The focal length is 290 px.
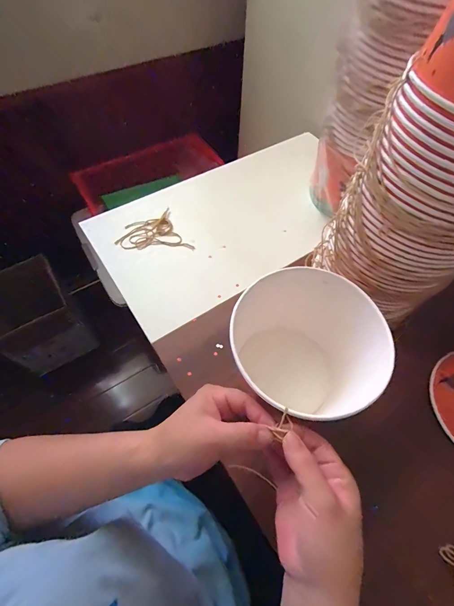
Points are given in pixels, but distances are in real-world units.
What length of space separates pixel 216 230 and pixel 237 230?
0.133 feet

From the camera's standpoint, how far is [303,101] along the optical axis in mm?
999

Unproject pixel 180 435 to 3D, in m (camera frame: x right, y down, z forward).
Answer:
(-0.041, 0.117, 0.258)

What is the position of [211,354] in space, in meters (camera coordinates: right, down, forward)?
(-0.023, 0.074, 0.420)

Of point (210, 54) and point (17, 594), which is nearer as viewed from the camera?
point (17, 594)

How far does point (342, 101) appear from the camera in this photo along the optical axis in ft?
1.39

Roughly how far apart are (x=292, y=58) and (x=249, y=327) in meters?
0.97

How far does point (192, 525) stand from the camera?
40.8 centimetres

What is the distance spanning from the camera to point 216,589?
14.12 inches

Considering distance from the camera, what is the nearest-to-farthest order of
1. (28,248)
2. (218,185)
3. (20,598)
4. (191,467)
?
1. (20,598)
2. (191,467)
3. (28,248)
4. (218,185)

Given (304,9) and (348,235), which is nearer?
(348,235)

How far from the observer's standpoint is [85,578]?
0.22 meters

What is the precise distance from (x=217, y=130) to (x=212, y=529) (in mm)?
1185

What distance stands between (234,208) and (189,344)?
299 mm

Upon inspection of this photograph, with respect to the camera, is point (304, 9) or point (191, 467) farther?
point (304, 9)

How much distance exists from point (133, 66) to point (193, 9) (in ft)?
0.75

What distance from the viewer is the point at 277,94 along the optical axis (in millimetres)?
985

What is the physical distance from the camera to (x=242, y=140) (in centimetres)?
109.5

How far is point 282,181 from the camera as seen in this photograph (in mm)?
633

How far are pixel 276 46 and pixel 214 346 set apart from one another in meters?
0.96

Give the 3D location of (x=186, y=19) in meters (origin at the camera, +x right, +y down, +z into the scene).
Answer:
(-0.111, -0.777, 0.807)

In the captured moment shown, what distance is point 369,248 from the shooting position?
1.106 ft

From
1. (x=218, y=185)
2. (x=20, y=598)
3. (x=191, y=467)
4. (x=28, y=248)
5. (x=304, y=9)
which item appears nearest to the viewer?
(x=20, y=598)
